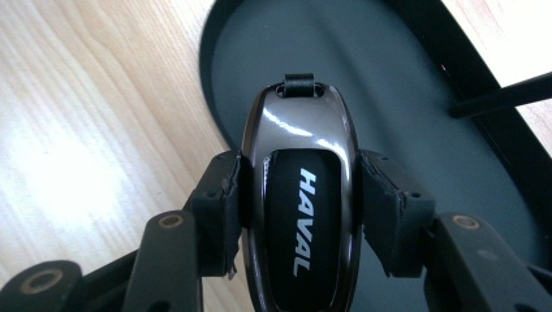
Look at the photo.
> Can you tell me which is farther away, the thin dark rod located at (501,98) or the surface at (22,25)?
the surface at (22,25)
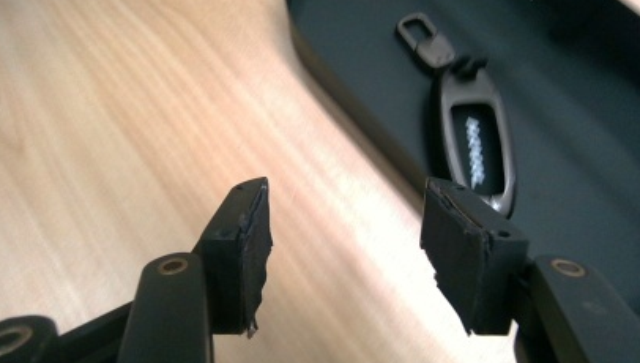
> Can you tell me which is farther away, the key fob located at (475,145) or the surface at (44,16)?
the surface at (44,16)
